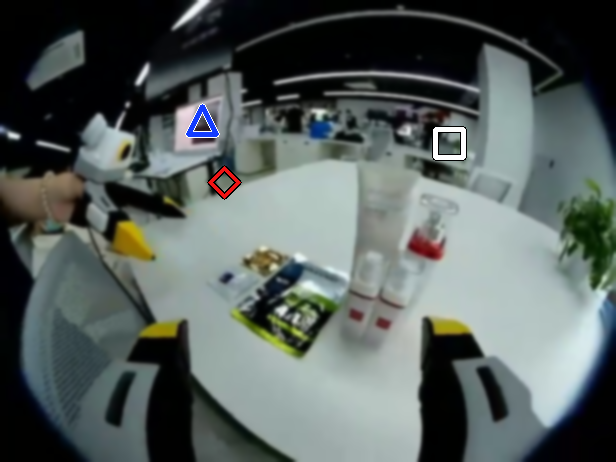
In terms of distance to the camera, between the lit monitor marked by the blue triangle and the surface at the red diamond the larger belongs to the surface at the red diamond.
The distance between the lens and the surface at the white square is 264.3 centimetres.
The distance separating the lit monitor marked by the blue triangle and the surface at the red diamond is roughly 277.9 centimetres.
